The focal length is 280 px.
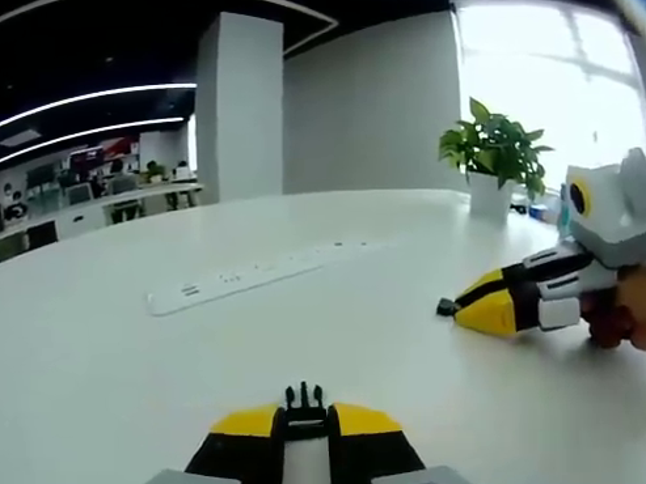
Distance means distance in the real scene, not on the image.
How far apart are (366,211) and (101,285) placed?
55.2 cm

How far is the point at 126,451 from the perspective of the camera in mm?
71

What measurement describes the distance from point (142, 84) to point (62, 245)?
4.36 metres

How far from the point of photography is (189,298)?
21.3 centimetres

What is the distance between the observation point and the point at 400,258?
0.33 meters

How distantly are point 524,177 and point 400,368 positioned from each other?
2.650 feet

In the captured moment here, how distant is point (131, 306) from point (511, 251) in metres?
0.54

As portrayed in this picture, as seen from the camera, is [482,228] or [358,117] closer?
[482,228]

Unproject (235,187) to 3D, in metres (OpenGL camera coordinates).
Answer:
(-0.777, 0.504, -2.383)

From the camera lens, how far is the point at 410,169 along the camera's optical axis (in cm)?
238.6

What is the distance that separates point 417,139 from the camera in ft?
7.47

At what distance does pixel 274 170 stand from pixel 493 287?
2.61 meters

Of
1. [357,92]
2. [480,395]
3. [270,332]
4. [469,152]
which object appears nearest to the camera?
[480,395]

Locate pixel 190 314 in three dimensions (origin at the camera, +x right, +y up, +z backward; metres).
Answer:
(-0.101, -0.054, -0.190)

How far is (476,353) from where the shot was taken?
0.507ft

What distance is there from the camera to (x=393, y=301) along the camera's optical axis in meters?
0.22

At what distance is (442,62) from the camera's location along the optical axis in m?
1.92

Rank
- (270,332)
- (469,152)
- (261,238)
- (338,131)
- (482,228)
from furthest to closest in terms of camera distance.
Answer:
1. (338,131)
2. (469,152)
3. (482,228)
4. (261,238)
5. (270,332)

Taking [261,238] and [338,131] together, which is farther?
[338,131]

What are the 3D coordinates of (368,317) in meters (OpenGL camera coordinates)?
(0.035, -0.055, -0.200)

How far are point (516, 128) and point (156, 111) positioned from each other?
213.74 inches

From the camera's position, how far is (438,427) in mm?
102

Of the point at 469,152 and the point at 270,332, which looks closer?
the point at 270,332
